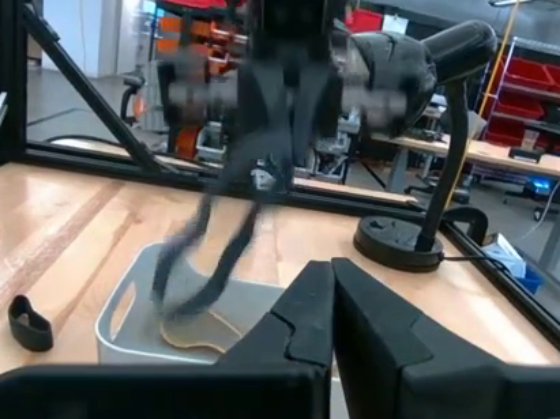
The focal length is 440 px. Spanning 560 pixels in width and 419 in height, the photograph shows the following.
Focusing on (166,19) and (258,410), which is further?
(166,19)

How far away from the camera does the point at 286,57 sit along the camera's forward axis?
310 millimetres

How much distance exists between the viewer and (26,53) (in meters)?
0.640

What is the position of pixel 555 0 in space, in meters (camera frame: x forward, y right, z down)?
(4.575, 2.939, -2.233)

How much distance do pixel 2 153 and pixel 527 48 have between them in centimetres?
528.3

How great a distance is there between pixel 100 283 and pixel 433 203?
1.376 feet

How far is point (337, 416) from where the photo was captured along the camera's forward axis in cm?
26.4

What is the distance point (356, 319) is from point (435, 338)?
0.052 feet

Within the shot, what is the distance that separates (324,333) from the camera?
0.068 meters

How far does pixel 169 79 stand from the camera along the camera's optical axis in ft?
1.066

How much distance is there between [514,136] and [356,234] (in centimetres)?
335.5

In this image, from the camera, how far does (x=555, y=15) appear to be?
15.238 feet

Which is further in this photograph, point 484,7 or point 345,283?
point 484,7

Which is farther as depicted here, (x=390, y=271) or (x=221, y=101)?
(x=390, y=271)

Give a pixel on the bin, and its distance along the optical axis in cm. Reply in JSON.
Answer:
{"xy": [127, 319], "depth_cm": 32.5}

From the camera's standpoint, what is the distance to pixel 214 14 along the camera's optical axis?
7.733ft

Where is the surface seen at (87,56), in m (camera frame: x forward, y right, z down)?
(4.811, -2.111, -1.684)

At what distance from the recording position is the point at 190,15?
235.7 centimetres
